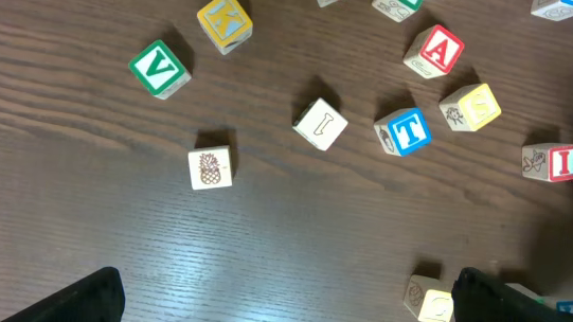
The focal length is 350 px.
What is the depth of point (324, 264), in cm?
31.5
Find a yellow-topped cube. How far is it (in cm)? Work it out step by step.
Location: (225, 20)
Edges: (208, 35), (243, 9)
Size in the image = √((243 - 208)² + (35 - 9)²) = 44 px
Physical size ≈ 3.2 cm
Depth = focal length × physical size / size in the image = 350 × 3.2 / 44 = 25.5 cm
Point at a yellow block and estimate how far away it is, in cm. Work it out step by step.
Location: (479, 105)
Edges: (471, 92), (488, 123)
Size in the image = √((488 - 471)² + (123 - 92)²) = 35 px
Physical size ≈ 3.0 cm
Depth = focal length × physical size / size in the image = 350 × 3.0 / 35 = 30.0 cm
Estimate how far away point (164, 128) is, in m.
0.28
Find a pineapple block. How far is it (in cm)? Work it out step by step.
Location: (209, 160)
Edges: (189, 170), (230, 165)
Size in the image = √((230 - 189)² + (170 - 165)²) = 41 px
Physical size ≈ 3.1 cm
Depth = focal length × physical size / size in the image = 350 × 3.1 / 41 = 26.5 cm
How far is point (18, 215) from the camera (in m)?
0.28
